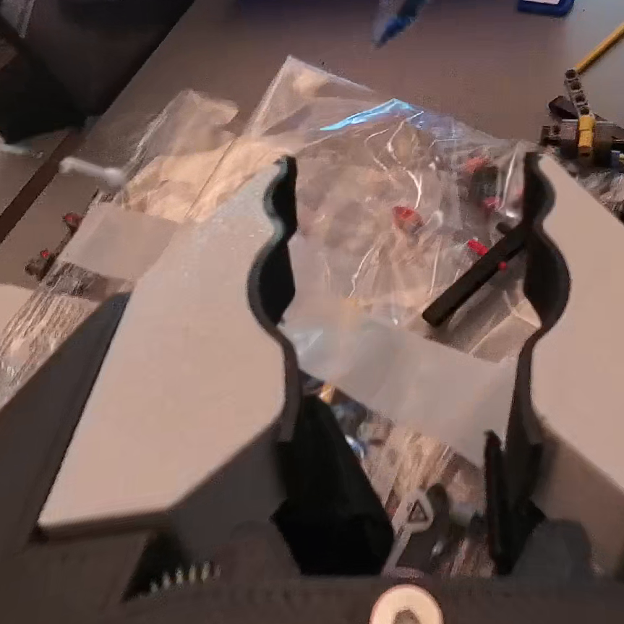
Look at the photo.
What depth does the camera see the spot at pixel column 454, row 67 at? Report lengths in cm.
Its depth is about 35.4 centimeters.
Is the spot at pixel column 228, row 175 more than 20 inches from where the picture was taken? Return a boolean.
false
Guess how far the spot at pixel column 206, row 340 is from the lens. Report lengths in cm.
I'd say 8.8 centimeters.
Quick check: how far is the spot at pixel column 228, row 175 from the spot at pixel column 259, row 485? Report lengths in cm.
Somewhere around 24.1 centimeters.
